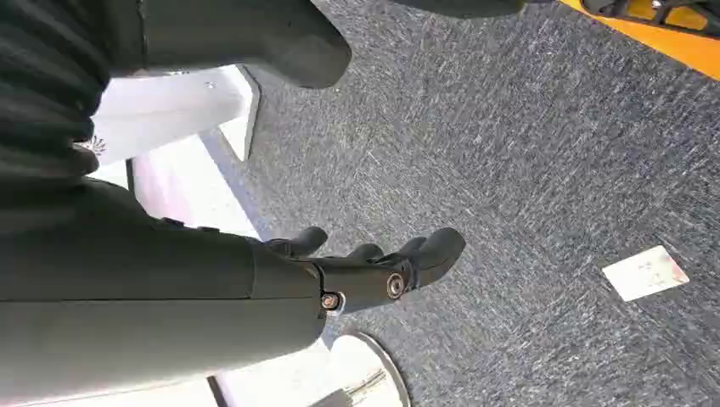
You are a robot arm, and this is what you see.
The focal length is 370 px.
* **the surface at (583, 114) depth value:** 531 mm
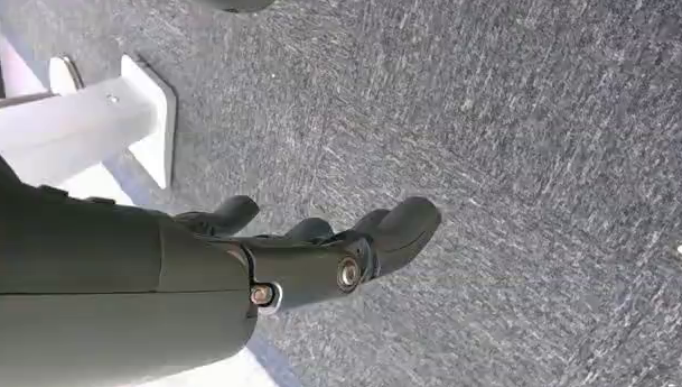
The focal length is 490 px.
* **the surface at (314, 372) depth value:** 1162 mm
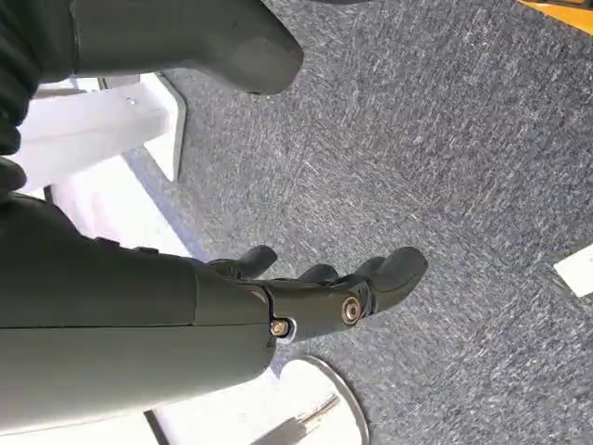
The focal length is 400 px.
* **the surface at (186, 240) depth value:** 1516 mm
